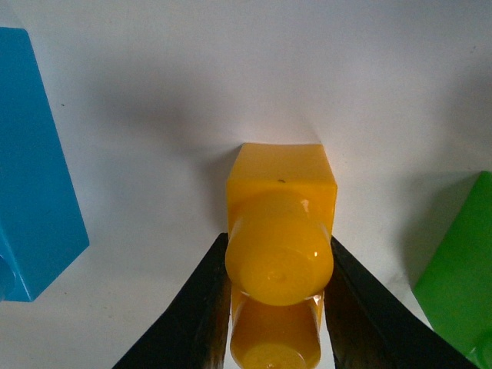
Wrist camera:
The z-distance from the camera to the yellow block seen at <280, 184> is three inches.
